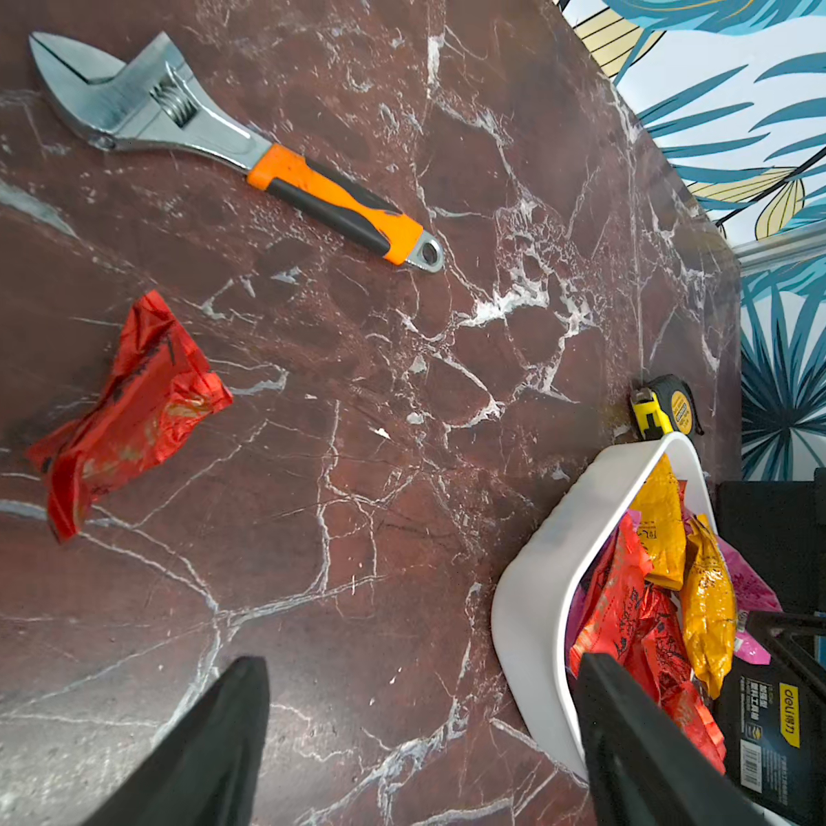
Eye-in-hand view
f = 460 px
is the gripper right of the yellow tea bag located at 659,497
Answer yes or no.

No.

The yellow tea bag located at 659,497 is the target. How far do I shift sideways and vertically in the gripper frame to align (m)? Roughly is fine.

Right 0.18 m / down 0.13 m.

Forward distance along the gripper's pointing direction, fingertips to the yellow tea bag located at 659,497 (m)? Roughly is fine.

0.22 m.

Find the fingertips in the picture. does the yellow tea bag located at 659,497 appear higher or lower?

Higher.

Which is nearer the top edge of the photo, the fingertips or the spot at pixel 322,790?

The fingertips.

